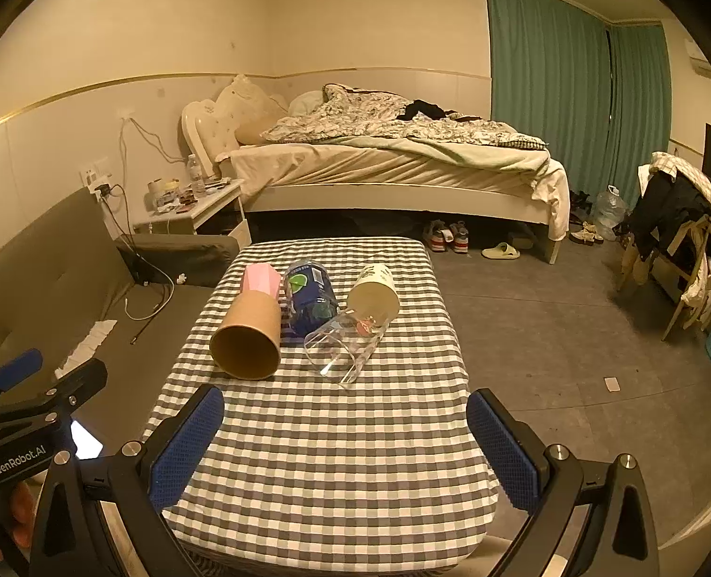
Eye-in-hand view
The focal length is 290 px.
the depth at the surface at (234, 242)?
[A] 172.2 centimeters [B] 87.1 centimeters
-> [B]
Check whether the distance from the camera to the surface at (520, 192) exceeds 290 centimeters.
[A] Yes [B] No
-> [B]
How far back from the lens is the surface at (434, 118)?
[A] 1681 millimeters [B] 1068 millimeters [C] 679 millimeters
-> [A]
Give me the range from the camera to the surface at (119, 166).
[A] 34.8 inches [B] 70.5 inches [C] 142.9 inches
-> [A]
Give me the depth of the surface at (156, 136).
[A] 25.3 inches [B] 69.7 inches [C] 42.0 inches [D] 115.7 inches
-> [C]
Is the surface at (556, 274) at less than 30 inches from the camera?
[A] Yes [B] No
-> [B]
